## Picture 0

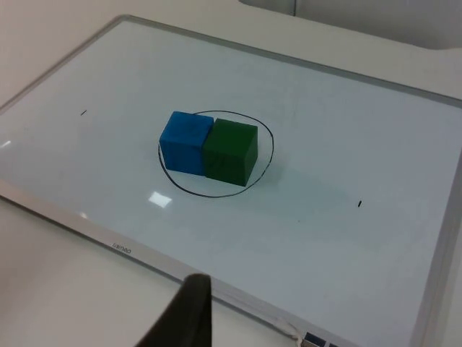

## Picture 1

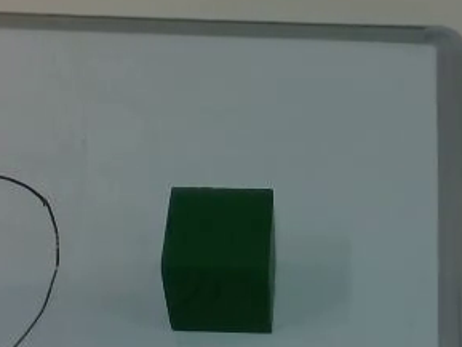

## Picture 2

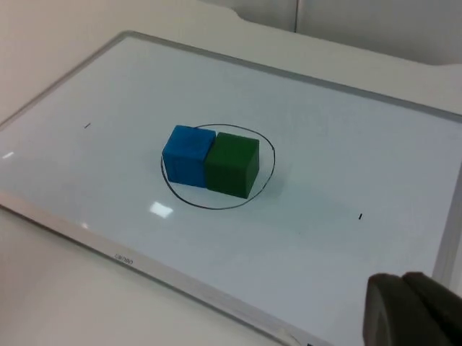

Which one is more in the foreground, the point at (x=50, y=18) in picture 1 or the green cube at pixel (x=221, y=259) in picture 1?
The green cube at pixel (x=221, y=259) in picture 1, I think.
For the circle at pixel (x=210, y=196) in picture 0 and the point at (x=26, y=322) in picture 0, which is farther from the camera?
The circle at pixel (x=210, y=196) in picture 0, by depth.
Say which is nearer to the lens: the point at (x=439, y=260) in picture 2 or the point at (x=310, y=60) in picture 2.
Should be the point at (x=439, y=260) in picture 2.
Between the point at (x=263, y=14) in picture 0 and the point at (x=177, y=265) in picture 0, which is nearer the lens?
The point at (x=177, y=265) in picture 0 is closest.
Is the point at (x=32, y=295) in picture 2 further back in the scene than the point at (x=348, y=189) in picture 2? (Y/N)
N
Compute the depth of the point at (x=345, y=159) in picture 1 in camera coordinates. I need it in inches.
Close to 21.4 inches.
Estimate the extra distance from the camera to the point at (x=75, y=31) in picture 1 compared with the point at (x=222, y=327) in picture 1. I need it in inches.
About 7.3 inches further away.
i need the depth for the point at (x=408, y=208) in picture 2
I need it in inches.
It's 19.2 inches away.
